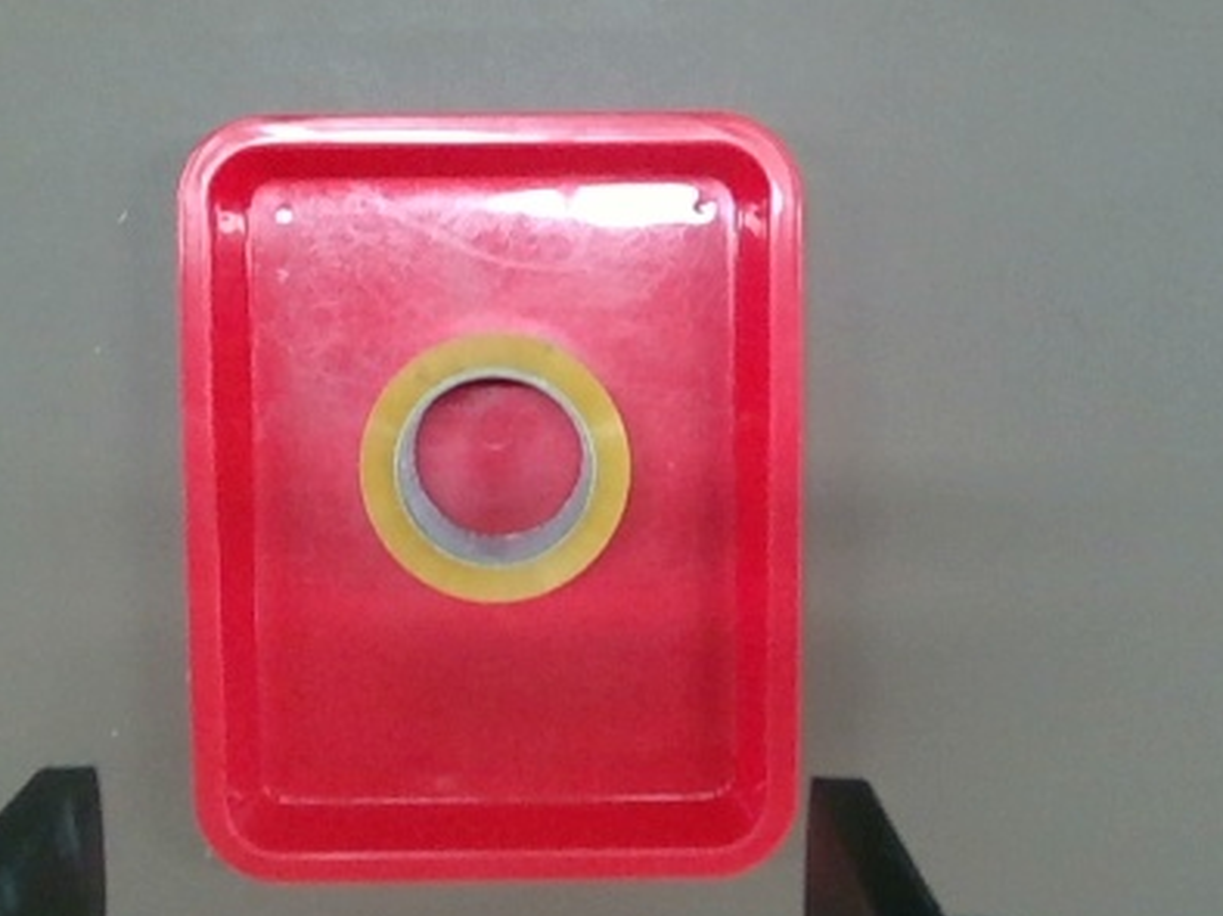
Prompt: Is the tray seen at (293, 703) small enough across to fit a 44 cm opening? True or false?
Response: True

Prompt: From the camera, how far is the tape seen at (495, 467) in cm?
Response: 54.5

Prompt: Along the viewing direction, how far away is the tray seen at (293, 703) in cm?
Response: 55.0

